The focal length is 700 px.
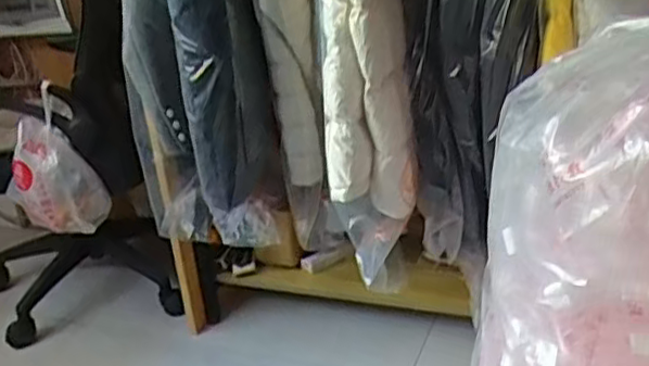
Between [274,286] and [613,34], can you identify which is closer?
[613,34]

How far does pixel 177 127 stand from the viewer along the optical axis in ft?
4.52

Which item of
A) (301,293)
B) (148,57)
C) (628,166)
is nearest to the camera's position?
(628,166)

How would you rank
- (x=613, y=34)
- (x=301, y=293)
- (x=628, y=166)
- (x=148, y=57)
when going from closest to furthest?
(x=628, y=166), (x=613, y=34), (x=148, y=57), (x=301, y=293)

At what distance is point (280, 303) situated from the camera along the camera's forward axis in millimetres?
1700

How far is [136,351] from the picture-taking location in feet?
5.61

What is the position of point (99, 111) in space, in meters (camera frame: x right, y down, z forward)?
(-0.516, -0.165, 1.631)

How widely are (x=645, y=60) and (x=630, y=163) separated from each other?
14.3cm

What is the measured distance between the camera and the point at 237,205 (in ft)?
4.52

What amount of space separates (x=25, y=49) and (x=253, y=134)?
1.07 m

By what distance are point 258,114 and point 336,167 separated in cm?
20.3

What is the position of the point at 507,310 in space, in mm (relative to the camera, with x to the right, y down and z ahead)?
(228, 158, 862)

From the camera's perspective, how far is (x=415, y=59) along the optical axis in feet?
3.68

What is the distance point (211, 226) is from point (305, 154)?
262 mm

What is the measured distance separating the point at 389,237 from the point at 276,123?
0.31m

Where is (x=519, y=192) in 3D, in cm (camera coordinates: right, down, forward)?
(22.6, 1.1, 80.3)

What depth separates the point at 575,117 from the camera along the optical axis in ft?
2.39

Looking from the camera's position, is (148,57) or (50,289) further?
(50,289)

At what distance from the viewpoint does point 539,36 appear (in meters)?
1.08

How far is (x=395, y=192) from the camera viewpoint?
1.25 meters

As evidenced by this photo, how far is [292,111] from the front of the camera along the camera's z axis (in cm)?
131.3

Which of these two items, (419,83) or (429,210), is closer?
(419,83)

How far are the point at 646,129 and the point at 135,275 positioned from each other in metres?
1.44
